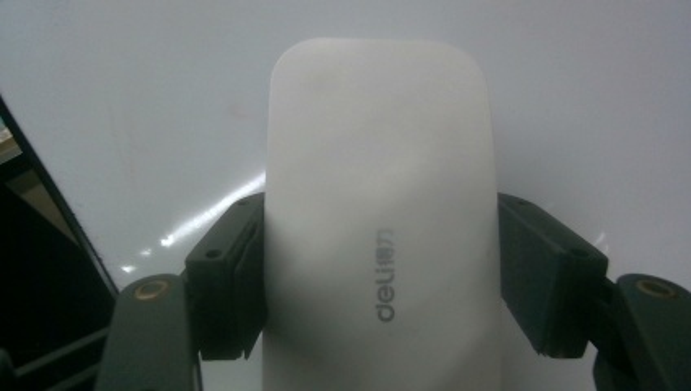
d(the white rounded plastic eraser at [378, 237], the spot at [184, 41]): 96 mm
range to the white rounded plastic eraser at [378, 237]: 89 mm
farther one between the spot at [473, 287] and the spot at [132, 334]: the spot at [473, 287]
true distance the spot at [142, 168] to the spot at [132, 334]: 78 mm
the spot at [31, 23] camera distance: 118 mm
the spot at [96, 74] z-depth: 118 mm
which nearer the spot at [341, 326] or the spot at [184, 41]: the spot at [341, 326]
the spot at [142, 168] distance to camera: 118 mm
